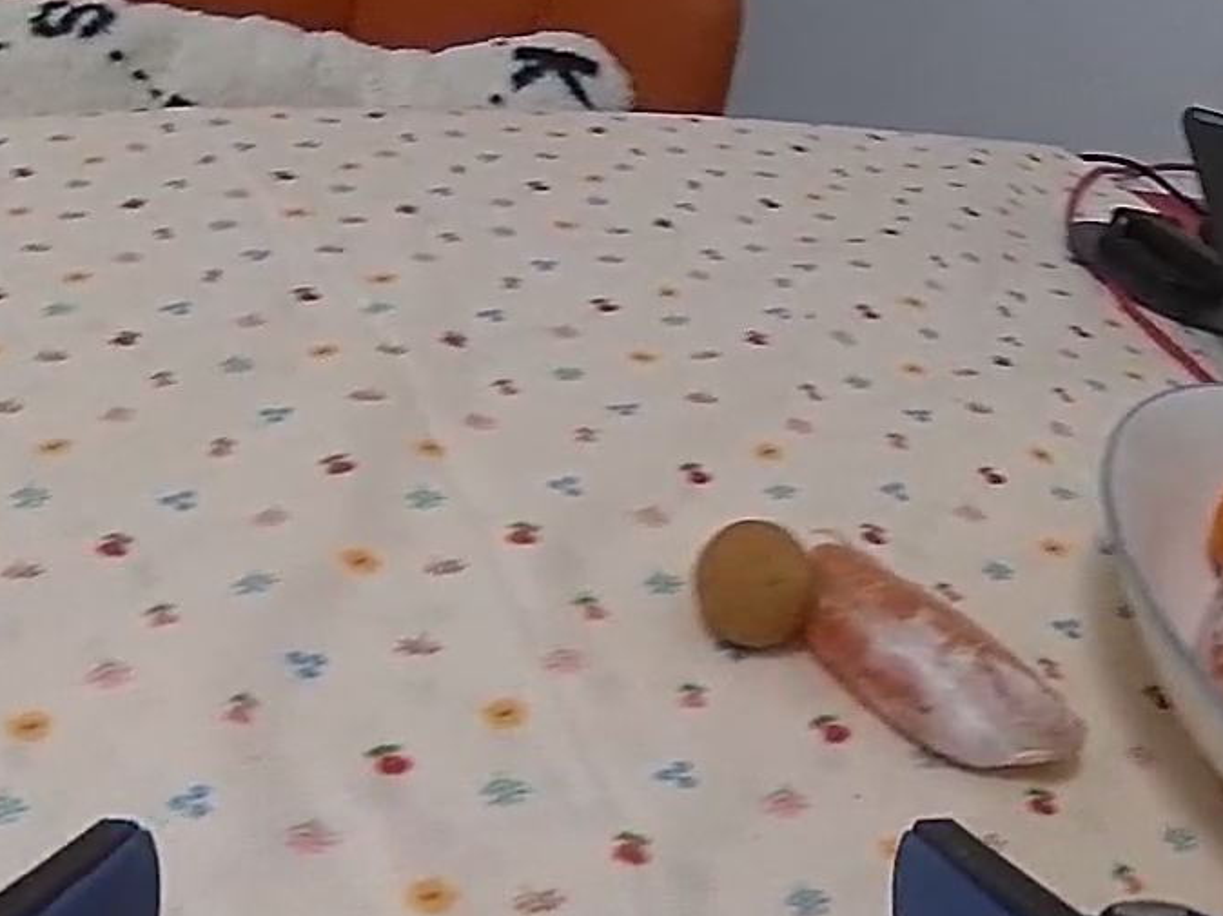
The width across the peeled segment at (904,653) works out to 0.026 m.
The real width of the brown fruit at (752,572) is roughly 0.024 m.
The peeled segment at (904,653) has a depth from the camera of 0.262 m.
